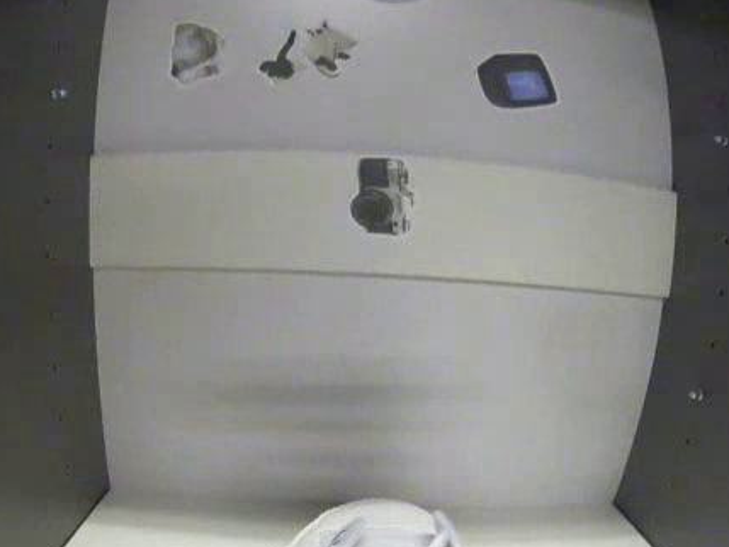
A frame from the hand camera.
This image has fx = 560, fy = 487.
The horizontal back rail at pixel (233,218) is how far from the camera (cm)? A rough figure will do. Roughly 29 cm from the viewpoint.
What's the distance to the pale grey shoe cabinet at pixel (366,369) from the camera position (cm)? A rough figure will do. It's roughly 30 cm from the lens.
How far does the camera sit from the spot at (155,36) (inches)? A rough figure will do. The spot at (155,36) sits about 11 in away.
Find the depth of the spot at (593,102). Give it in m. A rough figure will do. About 0.31 m.
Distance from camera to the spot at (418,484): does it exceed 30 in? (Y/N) N.
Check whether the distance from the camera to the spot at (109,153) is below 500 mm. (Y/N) Y.
